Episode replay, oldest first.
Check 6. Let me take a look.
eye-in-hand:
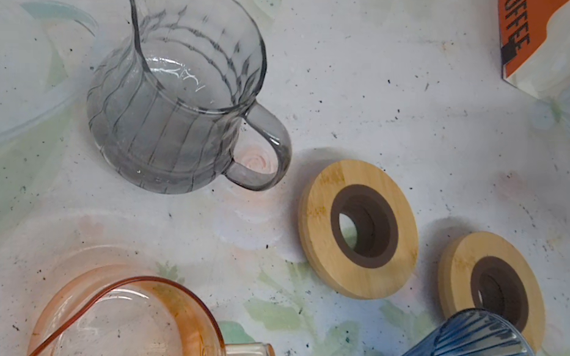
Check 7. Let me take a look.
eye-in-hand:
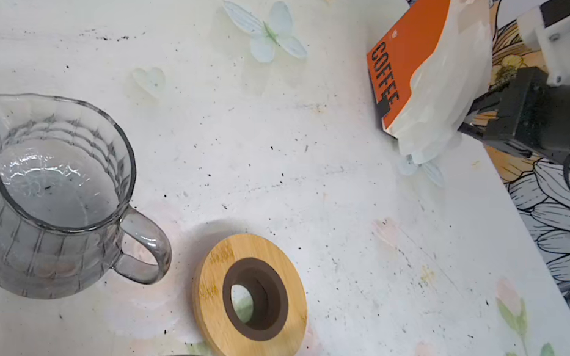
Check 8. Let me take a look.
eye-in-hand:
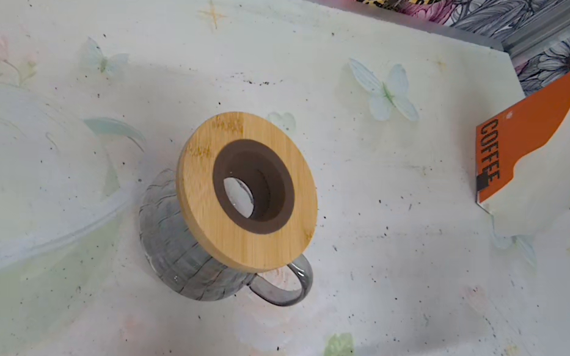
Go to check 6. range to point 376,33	45 cm.
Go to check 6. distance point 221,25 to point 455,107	30 cm.
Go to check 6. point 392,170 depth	41 cm.
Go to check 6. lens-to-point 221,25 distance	26 cm.
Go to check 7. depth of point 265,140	44 cm.
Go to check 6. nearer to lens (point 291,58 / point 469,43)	Point 291,58.
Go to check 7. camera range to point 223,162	39 cm.
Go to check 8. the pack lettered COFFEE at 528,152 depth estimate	58 cm.
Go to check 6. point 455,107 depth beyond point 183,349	22 cm.
